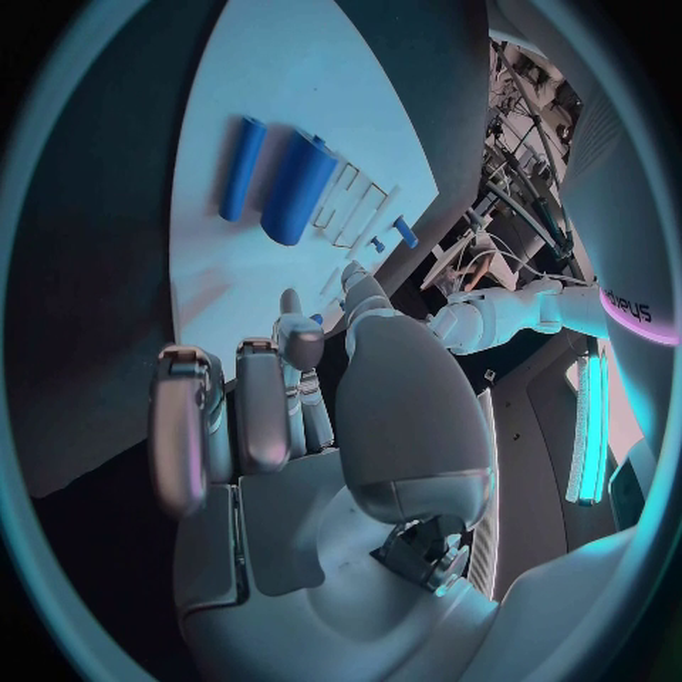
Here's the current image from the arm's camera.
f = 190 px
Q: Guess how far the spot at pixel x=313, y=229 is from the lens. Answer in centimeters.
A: Roughly 18.3 centimeters.
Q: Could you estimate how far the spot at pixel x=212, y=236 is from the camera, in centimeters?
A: Depth: 11.2 centimeters.
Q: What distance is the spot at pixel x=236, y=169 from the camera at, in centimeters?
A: Around 8.0 centimeters.
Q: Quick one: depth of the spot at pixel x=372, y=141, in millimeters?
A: Roughly 133 millimeters from the viewpoint.
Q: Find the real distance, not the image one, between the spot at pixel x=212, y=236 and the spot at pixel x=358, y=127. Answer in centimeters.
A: Somewhere around 13.0 centimeters.
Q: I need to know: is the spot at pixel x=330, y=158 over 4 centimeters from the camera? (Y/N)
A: Y
